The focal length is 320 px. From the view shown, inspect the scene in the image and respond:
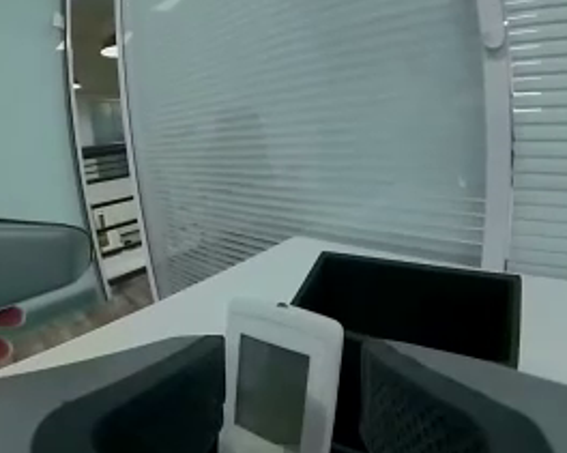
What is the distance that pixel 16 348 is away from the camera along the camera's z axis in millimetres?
1494

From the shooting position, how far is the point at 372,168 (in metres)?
0.520

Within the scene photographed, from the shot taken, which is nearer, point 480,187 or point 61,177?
point 480,187

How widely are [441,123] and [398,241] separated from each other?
20.6cm

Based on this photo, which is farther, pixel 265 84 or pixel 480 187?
pixel 265 84

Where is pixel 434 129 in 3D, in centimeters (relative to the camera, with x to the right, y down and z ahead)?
(22.4, -13.9, 43.6)

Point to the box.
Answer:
[426, 303]

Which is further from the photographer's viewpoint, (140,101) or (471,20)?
(140,101)

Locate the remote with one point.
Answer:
[284,424]

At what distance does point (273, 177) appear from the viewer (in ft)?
2.191

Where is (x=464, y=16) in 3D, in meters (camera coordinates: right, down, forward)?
(0.251, -0.282, 0.352)

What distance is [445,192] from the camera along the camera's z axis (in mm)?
456

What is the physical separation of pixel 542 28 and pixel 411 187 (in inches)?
11.57

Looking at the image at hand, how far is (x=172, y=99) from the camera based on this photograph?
32.61 inches

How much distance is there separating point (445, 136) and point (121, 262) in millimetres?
2168

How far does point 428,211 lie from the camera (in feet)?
1.583

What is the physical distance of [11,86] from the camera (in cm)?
131.7

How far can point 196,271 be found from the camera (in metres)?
1.002

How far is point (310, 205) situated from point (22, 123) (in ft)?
5.649
